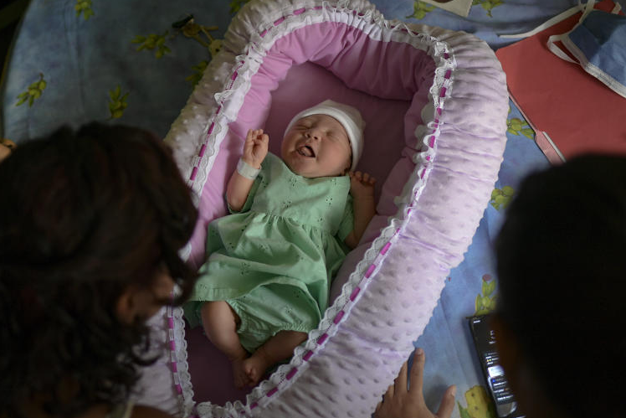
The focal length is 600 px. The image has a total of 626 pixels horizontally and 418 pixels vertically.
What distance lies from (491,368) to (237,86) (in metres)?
0.85

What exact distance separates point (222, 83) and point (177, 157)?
22 cm

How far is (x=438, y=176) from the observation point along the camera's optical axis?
1.29 meters

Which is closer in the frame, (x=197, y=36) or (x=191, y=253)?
(x=191, y=253)

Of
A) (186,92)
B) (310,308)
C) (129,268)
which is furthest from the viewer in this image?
(186,92)

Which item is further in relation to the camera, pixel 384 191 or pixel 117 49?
pixel 117 49

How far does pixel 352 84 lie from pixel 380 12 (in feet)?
0.65

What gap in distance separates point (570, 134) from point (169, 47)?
111 cm

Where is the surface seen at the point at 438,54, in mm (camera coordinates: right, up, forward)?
(292, 361, 1398)

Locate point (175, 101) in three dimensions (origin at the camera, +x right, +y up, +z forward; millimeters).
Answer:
(-374, 291, 1597)

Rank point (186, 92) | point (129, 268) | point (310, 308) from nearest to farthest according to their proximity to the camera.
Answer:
point (129, 268), point (310, 308), point (186, 92)

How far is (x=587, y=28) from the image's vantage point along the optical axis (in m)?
1.65

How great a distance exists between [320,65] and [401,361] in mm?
821

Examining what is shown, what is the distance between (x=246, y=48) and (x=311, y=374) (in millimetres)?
776

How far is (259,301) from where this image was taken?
1250 millimetres

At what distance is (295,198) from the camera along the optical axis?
138 cm

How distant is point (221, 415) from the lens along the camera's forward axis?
1173mm

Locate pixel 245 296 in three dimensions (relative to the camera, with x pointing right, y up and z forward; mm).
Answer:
(-143, -185, 1260)

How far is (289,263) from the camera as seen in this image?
4.18ft

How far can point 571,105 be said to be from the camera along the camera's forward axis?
1.63 metres

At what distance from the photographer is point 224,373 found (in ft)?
4.29

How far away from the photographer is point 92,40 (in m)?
1.66
